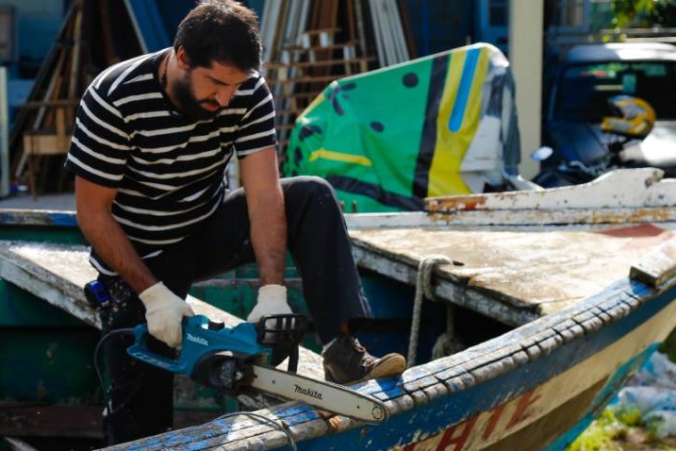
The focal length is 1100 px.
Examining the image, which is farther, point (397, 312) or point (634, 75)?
point (634, 75)

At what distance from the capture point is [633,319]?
4372mm

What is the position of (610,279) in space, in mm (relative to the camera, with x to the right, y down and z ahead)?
(1137, 226, 4612)

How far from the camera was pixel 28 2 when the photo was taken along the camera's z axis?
1386 cm

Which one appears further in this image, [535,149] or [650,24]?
[650,24]

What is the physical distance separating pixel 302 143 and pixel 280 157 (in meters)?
3.52

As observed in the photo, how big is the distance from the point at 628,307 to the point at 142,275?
1.84 metres

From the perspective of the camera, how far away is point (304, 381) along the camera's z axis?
2.79m

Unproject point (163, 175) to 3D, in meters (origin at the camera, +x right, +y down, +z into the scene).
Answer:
(-0.53, -0.15, 3.33)

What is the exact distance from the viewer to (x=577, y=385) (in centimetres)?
417

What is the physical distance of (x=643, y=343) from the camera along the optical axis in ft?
16.1

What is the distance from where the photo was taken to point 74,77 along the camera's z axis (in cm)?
1139

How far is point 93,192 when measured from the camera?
10.4 ft

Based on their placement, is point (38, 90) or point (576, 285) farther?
point (38, 90)

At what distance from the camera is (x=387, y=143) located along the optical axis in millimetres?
7327

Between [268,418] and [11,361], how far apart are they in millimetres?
2332

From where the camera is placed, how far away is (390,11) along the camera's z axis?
11.7 meters

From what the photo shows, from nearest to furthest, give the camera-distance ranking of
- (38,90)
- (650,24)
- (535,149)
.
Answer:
(535,149), (38,90), (650,24)

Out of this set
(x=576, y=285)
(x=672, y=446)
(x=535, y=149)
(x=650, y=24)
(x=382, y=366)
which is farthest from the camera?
(x=650, y=24)

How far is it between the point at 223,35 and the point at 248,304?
6.51ft

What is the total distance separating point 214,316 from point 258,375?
88 centimetres

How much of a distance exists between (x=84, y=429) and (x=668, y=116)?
22.7 feet

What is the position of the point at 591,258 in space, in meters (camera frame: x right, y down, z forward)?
(1.16, 0.15, 5.04)
